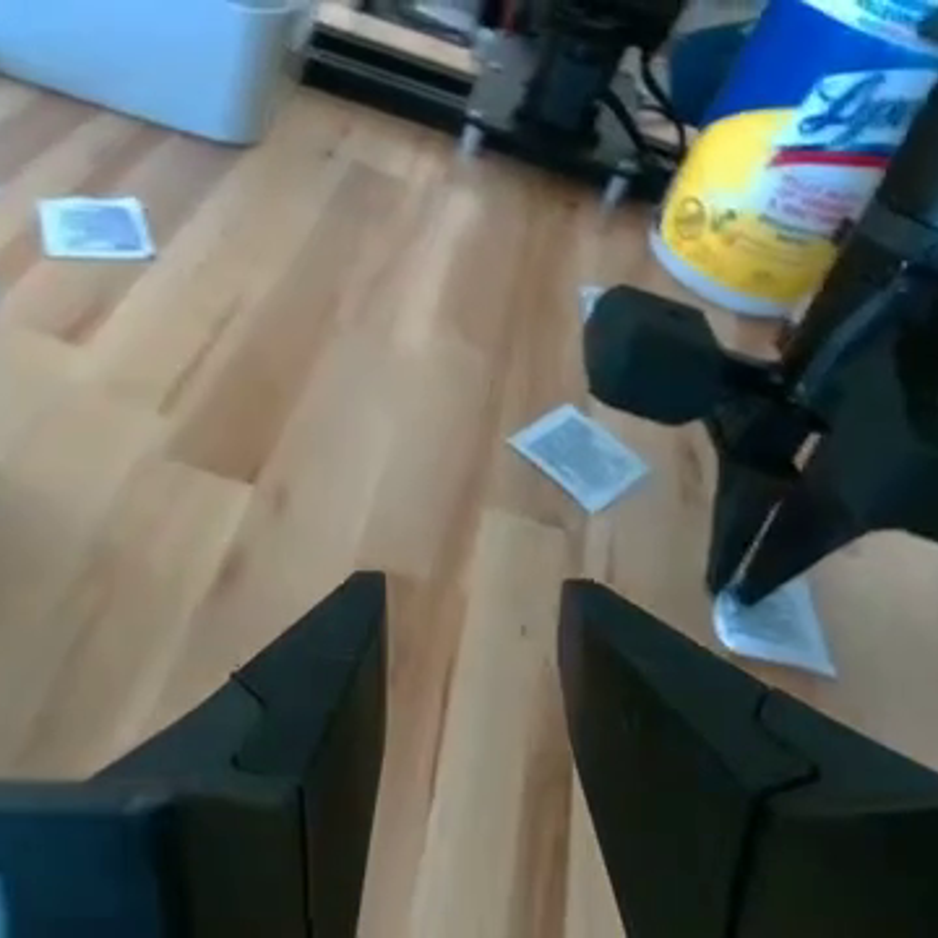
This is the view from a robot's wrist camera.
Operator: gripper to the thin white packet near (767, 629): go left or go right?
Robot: right
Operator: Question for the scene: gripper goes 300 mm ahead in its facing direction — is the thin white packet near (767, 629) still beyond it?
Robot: No
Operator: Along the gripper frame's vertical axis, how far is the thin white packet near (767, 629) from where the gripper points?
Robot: Down: 119 mm
